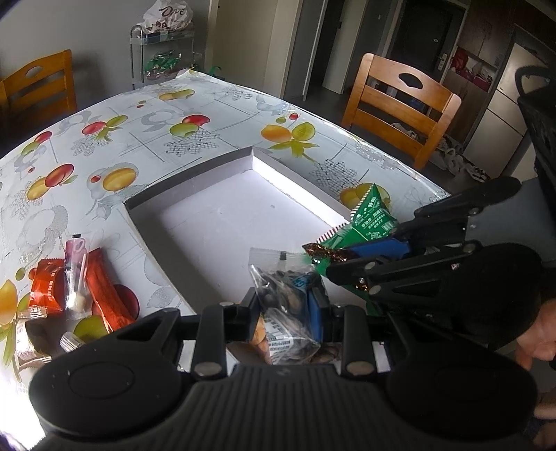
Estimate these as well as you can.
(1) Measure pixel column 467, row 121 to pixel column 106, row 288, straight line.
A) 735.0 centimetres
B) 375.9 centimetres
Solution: B) 375.9 centimetres
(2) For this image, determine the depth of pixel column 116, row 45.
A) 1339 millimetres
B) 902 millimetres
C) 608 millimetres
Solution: B) 902 millimetres
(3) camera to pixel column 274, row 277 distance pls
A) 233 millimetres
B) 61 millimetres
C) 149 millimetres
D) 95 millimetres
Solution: C) 149 millimetres
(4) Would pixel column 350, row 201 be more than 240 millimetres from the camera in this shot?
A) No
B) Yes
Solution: B) Yes
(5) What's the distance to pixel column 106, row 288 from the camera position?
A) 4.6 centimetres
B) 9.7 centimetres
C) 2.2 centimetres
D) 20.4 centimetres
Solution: D) 20.4 centimetres
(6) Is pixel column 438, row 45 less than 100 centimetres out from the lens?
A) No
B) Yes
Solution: A) No
